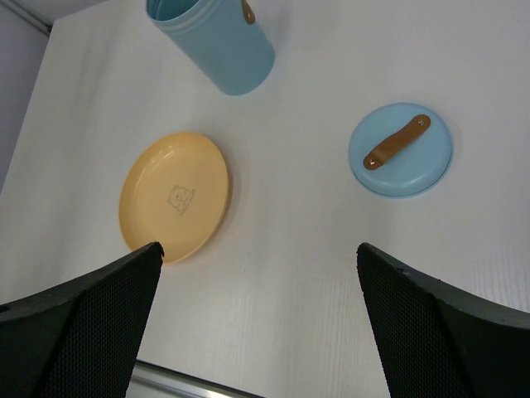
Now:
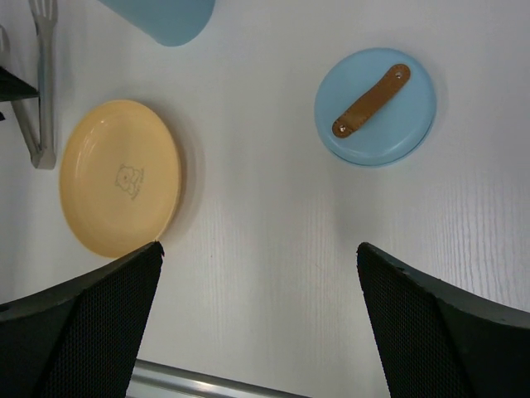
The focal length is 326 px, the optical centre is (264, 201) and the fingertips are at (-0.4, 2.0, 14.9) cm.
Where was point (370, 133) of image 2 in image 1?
[395, 167]
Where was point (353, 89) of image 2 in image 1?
[382, 132]
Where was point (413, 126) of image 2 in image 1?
[432, 163]
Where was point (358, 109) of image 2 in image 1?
[386, 146]
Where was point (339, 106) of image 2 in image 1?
[370, 144]
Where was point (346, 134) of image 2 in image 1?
[375, 167]
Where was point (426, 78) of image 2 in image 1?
[444, 127]
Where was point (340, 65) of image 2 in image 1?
[372, 114]
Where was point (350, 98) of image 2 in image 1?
[380, 138]
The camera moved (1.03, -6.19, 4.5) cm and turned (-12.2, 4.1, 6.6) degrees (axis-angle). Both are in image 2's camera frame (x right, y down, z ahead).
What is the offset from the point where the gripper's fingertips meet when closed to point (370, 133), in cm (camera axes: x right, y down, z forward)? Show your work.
In image 1: (395, 167)
Lens distortion: small
Corrected for the turn = (395, 167) rotated by (12.2, -4.1, -6.6) degrees = (366, 82)
Parallax in y = 82 - 133 = -51 px
Pixels from centre = 82 - 201 = -119 px
Depth = (focal length * move down - pixels from centre * move ahead) / parallax = (326 * (-6.19) - (-119) * 4.5) / (-51) = (-2017.94 - (-535.5)) / (-51) = -1482.44 / (-51) = 29.1 cm
Right of the camera: about 9.5 cm
Down from the camera: about -6.2 cm
Offset = (right, down, depth) - fingertips = (9.5, -6.2, 29.1) - (-0.4, 2.0, 14.9) = (9.9, -8.2, 14.2) cm
If I closed now, would that point be between the fingertips? no
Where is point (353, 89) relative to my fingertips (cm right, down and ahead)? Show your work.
In image 1: (382, 132)
Lens distortion: small
Corrected for the turn = (382, 132) rotated by (12.2, -4.1, -6.6) degrees = (351, 45)
Parallax in y = 45 - 89 = -44 px
Pixels from centre = 45 - 201 = -156 px
Depth = (focal length * move down - pixels from centre * move ahead) / parallax = (326 * (-6.19) - (-156) * 4.5) / (-44) = (-2017.94 - (-702)) / (-44) = -1315.94 / (-44) = 29.9 cm
Right of the camera = (x - centre x) * depth / focal length = (353 - 264) * 29.9 / 326 = 8.2 cm
Down from the camera = (y - centre y) * depth / focal length = (89 - 201) * 29.9 / 326 = -10.3 cm
Offset = (right, down, depth) - fingertips = (8.2, -10.3, 29.9) - (-0.4, 2.0, 14.9) = (8.6, -12.3, 15.0) cm
If I closed now, would that point be between the fingertips? no
